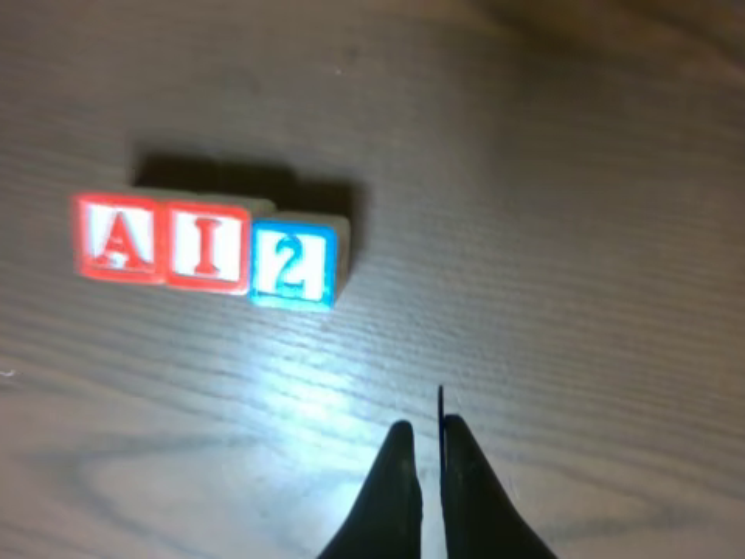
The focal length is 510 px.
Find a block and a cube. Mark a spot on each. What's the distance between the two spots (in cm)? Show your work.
Block: at (118, 235), depth ≈ 17.1 cm
Cube: at (208, 238), depth ≈ 17.1 cm
Difference in the image plane ≈ 3.1 cm
Depth difference = 17.1 − 17.1 = 0.0 cm
Distance = √(difference in the image plane² + depth difference²) = √(3.1² + 0.0²) = 3.1 cm
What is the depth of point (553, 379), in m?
0.212
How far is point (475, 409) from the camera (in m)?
0.217
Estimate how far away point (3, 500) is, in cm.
23.5
